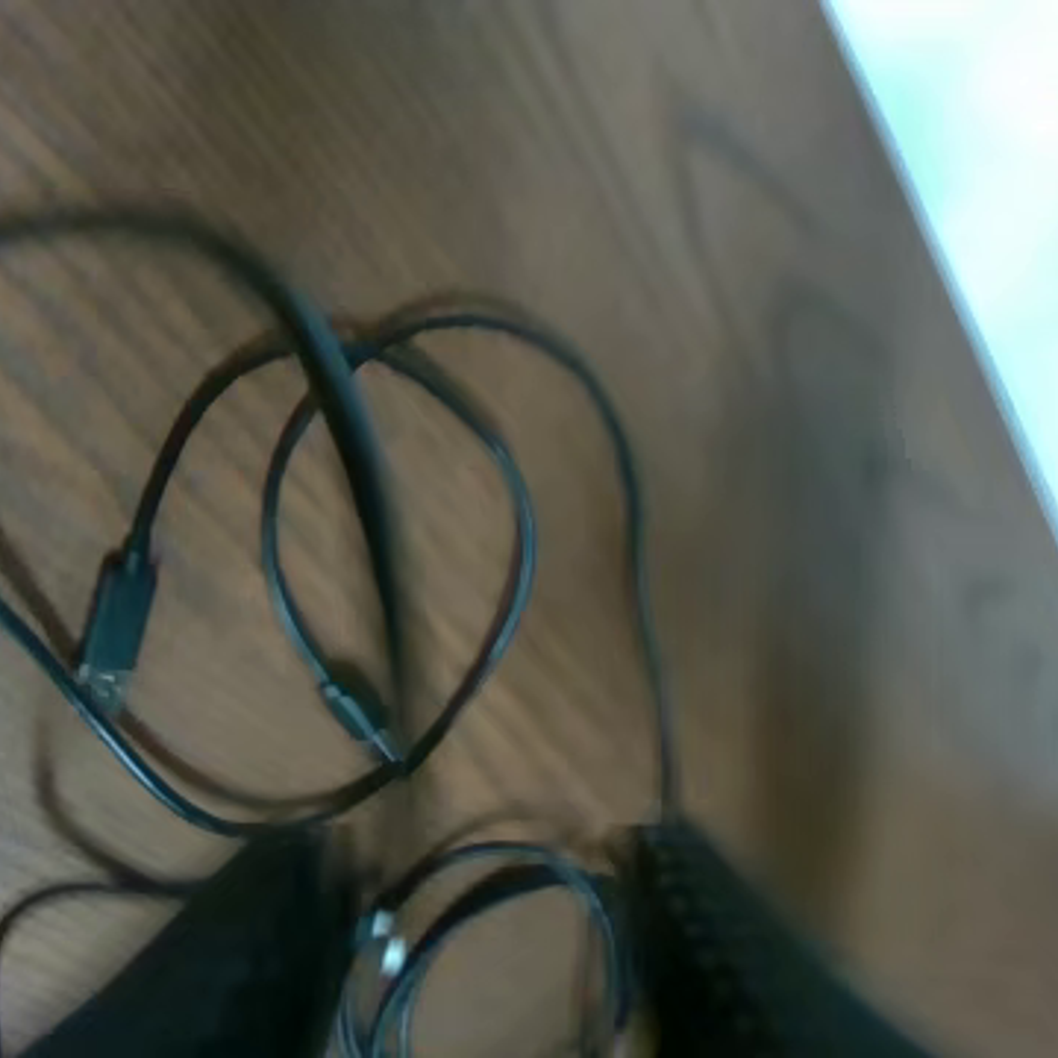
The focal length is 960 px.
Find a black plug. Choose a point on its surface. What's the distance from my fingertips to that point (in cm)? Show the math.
Where the fingertips would meet: pixel (470, 868), depth ≈ 9.5 cm
Black plug: pixel (130, 574), depth ≈ 25.8 cm
Forward = object depth − fingertip depth = 25.8 − 9.5 = 16.3 cm
Right of the fingertips ≈ -9.4 cm
Down from the fingertips ≈ -2.2 cm
Distance = √(forward² + right² + down²) = √(16.3² + (-9.4)² + (-2.2)²) = 18.9 cm
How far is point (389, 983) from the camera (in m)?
0.333
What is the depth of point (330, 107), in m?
0.275
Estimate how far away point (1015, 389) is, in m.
0.521
